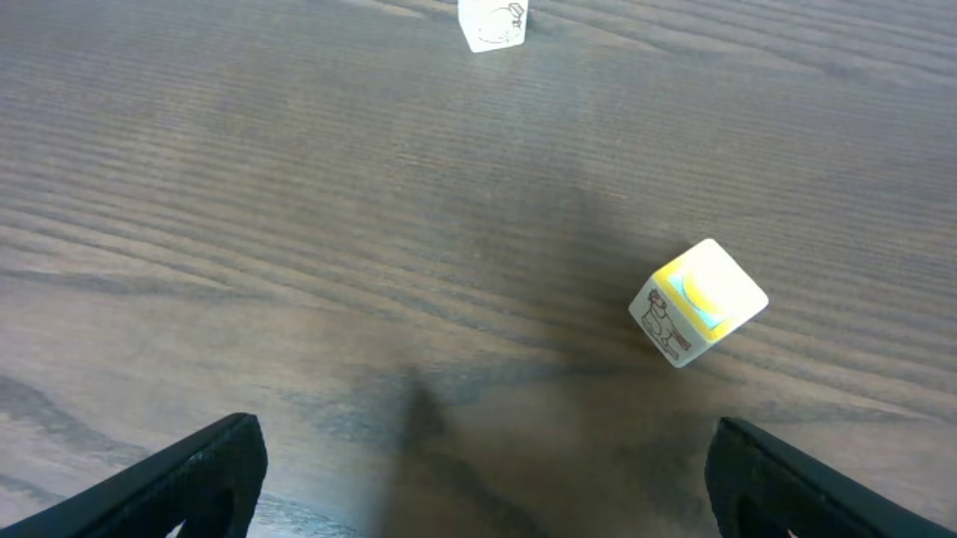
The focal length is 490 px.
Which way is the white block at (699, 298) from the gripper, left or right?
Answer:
right
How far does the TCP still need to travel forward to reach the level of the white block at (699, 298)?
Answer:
around 71 mm
